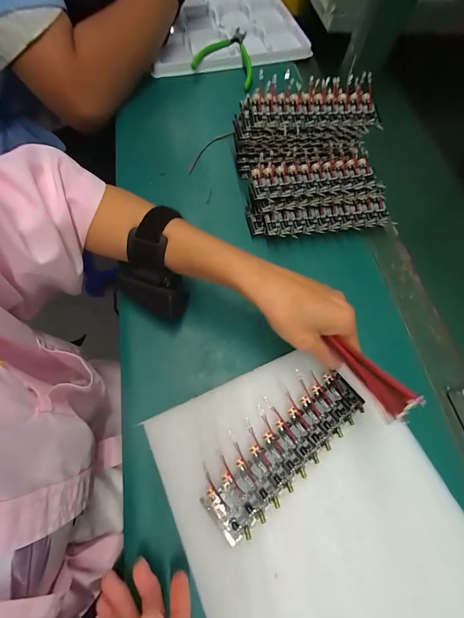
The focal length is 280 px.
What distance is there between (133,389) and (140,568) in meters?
0.13

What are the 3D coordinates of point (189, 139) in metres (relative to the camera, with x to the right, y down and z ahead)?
(-0.084, -0.333, 0.555)

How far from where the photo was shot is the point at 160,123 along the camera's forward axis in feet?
1.68

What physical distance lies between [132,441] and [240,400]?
0.10 meters

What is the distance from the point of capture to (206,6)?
1.801 feet

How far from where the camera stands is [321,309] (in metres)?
0.22

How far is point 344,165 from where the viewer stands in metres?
0.36

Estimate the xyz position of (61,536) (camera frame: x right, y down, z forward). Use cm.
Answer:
(-12.9, 17.2, 21.3)

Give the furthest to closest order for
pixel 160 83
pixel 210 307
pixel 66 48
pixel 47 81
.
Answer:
1. pixel 160 83
2. pixel 47 81
3. pixel 66 48
4. pixel 210 307

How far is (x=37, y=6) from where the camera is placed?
0.33 metres

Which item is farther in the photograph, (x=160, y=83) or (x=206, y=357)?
(x=160, y=83)

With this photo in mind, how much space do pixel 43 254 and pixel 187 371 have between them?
0.518 ft

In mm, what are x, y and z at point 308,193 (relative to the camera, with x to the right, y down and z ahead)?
(93, -140, 342)

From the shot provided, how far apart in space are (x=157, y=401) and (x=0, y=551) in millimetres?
133

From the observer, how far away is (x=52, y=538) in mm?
200

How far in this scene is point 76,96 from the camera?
443 millimetres

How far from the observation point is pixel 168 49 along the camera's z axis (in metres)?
0.50

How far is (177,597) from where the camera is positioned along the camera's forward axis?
19.5cm

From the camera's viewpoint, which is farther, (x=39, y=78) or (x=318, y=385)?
(x=39, y=78)

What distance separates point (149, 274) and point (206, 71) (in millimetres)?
434

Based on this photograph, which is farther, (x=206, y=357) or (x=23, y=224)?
(x=206, y=357)

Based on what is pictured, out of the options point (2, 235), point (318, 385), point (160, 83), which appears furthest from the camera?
point (160, 83)

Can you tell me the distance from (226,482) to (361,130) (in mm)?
429
